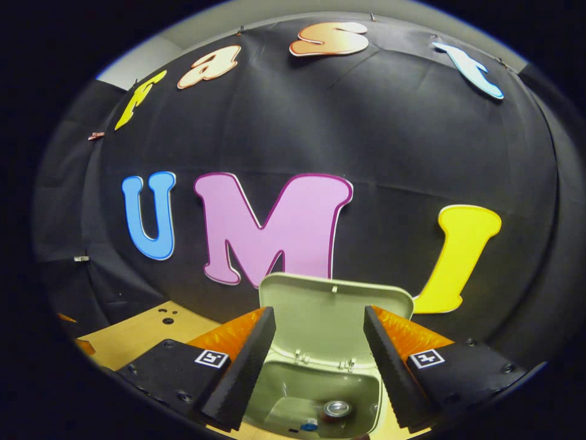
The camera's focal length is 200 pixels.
what is distance between the point at 481,186 and the point at 415,90
Report lengths in m.
Answer:
0.252 m
Quick one: depth of the point at 368,203? Report lengths in m.
Answer:
Estimated at 0.325 m.
What's the length of the vector from the point at 261,301 to the point at 368,203? Report lengths in m.
Answer:
~0.250 m
Checking: how far is the point at 448,181 from my camera right now? Report lengths in m.
Answer:
The camera is 0.263 m from the point at 448,181.
how far away is the point at 481,186 from the camera in this shot
Report lengths in m.
Answer:
Roughly 0.236 m.
